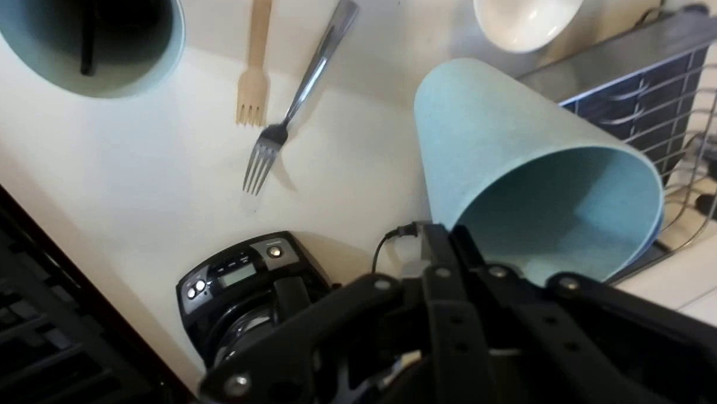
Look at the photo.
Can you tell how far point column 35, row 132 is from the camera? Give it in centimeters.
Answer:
around 37 cm
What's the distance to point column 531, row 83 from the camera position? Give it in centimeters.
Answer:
around 44 cm
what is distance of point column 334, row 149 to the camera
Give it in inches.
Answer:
around 18 in
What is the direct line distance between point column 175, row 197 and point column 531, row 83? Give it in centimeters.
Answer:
around 38 cm
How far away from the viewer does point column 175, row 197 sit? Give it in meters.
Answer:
around 0.44 m
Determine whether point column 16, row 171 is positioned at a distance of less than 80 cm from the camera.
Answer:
yes
